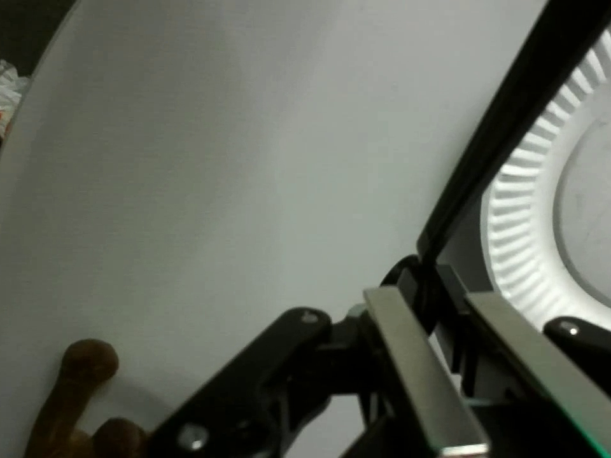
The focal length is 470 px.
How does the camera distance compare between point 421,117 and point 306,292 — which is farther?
point 306,292

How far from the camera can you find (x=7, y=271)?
32.2cm

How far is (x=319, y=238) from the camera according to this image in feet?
0.896

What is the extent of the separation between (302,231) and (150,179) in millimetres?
94

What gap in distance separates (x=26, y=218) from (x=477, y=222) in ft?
0.899

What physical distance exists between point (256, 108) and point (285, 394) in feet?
0.624

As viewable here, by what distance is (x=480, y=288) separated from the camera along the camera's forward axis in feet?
0.864

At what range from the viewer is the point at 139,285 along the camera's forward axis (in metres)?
0.306

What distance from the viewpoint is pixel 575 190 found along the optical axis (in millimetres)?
235

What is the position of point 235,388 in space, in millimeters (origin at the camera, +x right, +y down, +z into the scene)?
(-14, 32, 94)

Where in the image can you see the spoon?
[506,128]

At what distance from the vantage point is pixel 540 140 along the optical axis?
0.227 m

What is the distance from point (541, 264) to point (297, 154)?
0.147 metres

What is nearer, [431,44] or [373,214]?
[431,44]

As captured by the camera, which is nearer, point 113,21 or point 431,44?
point 431,44

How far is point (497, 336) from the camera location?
110mm

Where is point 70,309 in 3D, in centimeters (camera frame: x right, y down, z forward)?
(-15.5, 5.4, 32.3)

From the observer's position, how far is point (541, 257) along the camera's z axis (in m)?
0.246
